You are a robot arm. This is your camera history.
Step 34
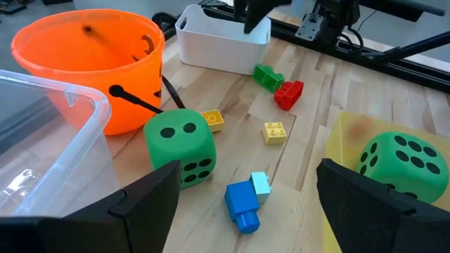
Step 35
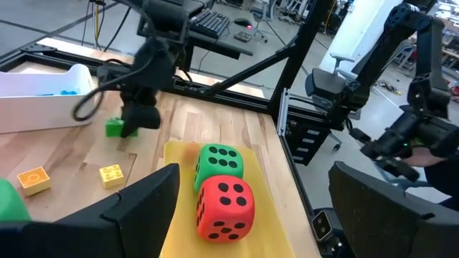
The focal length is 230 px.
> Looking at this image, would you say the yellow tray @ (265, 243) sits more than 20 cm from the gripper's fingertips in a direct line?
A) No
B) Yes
B
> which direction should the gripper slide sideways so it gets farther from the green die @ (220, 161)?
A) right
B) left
A
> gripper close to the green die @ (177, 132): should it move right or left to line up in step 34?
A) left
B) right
A
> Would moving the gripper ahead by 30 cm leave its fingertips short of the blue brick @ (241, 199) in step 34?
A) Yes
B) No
B
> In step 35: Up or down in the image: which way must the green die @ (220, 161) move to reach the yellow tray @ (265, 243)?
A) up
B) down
B
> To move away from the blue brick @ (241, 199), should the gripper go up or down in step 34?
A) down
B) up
B
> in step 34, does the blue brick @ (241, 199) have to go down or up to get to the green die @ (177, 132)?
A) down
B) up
B
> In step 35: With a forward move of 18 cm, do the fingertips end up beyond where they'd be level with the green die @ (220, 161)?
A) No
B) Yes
A
